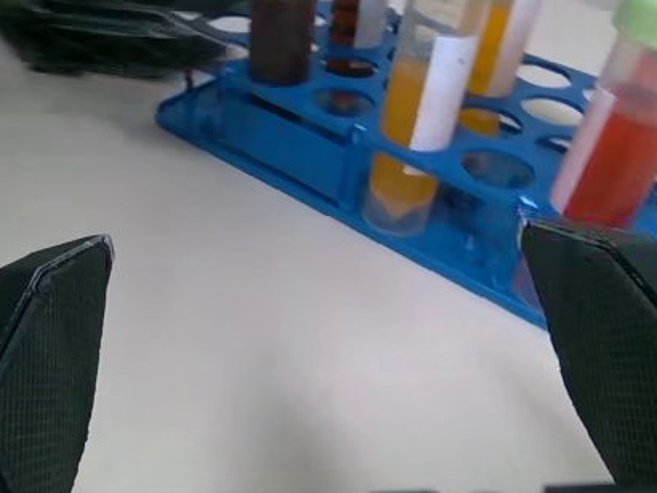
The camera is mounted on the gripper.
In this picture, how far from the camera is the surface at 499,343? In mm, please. 238 mm
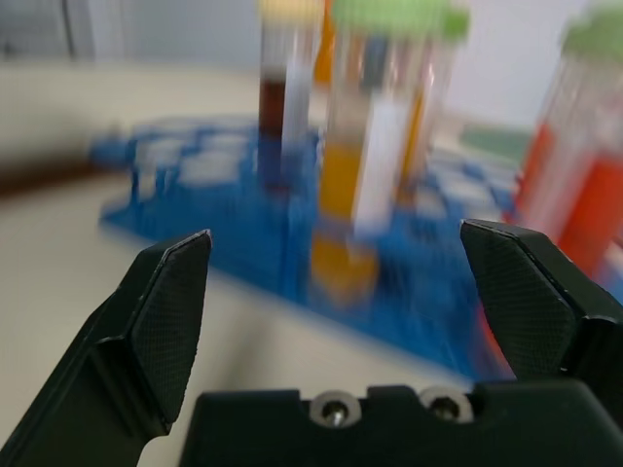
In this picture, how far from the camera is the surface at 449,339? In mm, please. 145 mm
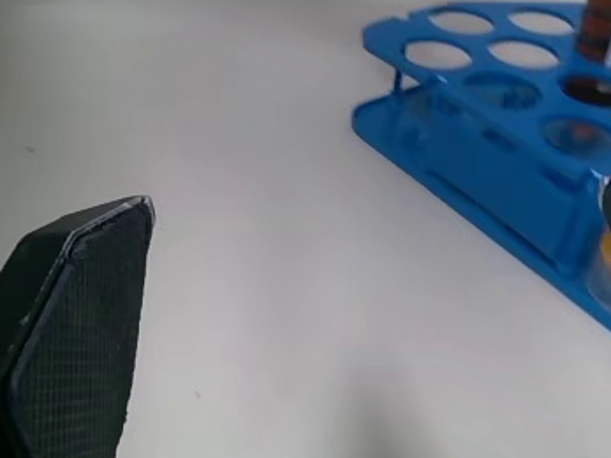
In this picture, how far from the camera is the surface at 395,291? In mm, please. 230 mm
